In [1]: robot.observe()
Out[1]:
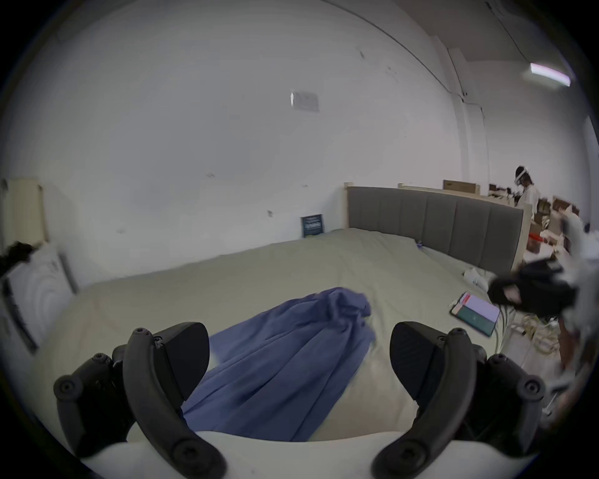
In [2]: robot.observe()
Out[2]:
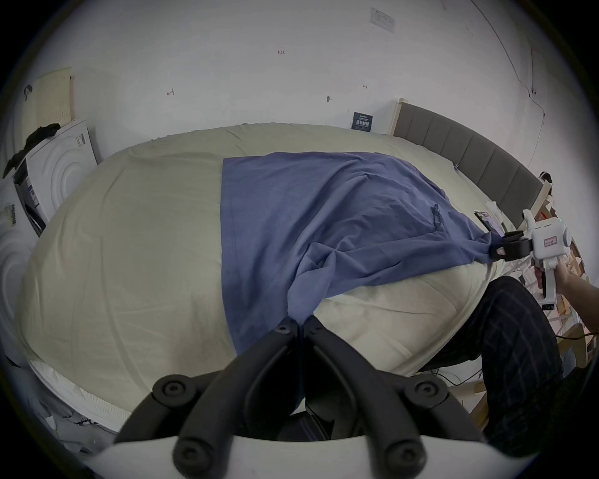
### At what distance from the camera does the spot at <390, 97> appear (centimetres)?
roughly 96 centimetres

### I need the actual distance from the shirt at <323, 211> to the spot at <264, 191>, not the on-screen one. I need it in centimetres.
roughly 12 centimetres

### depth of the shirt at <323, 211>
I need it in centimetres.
roughly 28 centimetres

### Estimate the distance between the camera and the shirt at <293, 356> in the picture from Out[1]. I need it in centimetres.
roughly 33 centimetres

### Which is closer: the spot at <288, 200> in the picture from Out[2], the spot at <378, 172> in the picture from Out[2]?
the spot at <288, 200> in the picture from Out[2]

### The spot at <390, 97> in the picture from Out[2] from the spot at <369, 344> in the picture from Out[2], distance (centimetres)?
roughly 159 centimetres

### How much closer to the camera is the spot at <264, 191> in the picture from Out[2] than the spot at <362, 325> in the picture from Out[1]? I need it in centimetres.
7 centimetres

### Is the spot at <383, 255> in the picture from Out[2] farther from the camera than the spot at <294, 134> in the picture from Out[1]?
no

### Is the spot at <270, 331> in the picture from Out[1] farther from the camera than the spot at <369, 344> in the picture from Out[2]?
yes

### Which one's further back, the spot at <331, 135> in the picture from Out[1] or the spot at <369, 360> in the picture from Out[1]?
the spot at <331, 135> in the picture from Out[1]

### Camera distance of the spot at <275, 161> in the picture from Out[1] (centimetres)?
roughly 106 centimetres

